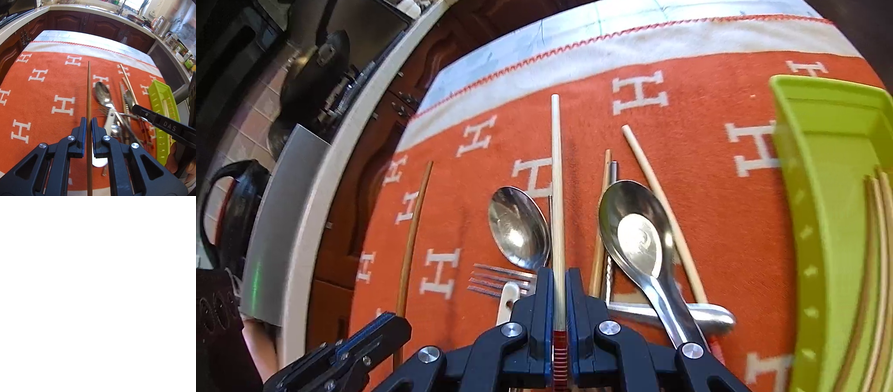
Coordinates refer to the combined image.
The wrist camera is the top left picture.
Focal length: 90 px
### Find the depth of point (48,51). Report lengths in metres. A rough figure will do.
Around 0.25 metres

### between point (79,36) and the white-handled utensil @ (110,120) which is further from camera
Point (79,36)

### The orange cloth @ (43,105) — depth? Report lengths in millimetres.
Around 175 millimetres

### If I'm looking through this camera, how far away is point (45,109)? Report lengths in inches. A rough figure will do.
Around 7 inches

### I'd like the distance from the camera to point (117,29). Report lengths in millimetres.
Around 687 millimetres

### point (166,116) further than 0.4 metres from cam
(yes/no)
No

